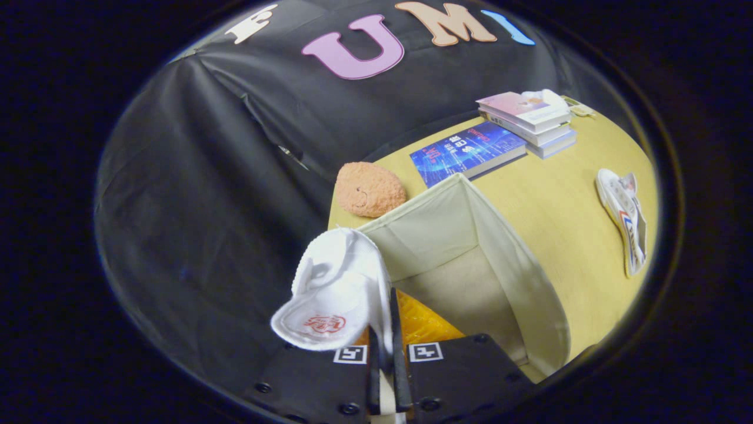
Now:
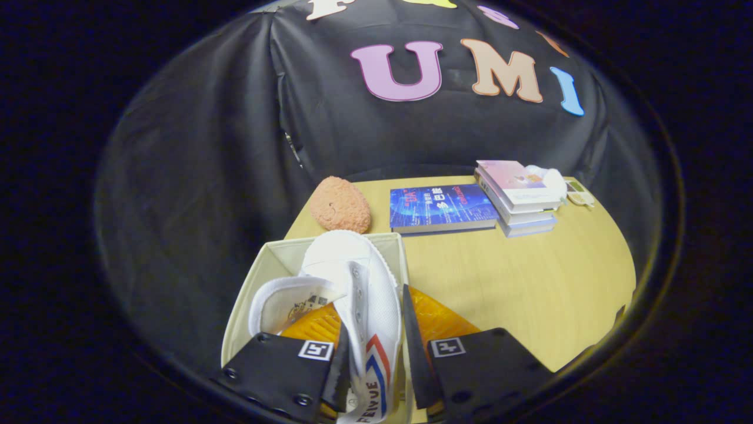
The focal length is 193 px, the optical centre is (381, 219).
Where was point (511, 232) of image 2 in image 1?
[544, 152]
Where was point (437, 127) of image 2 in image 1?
[421, 85]
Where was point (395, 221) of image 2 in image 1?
[430, 180]
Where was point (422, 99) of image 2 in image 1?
[394, 66]
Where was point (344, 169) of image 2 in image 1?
[354, 157]
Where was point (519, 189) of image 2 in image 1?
[529, 112]
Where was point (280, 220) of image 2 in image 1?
[313, 229]
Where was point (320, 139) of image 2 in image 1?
[316, 137]
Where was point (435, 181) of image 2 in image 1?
[447, 132]
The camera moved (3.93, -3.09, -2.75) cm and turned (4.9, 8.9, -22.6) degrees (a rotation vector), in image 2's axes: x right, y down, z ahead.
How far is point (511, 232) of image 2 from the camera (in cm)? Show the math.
In image 1: (544, 152)
Lens distortion: too large to triangulate
Estimated depth ~ 37.6 cm
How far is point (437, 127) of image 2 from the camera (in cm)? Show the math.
In image 1: (421, 85)
Lens distortion: too large to triangulate
Estimated depth ~ 63.3 cm
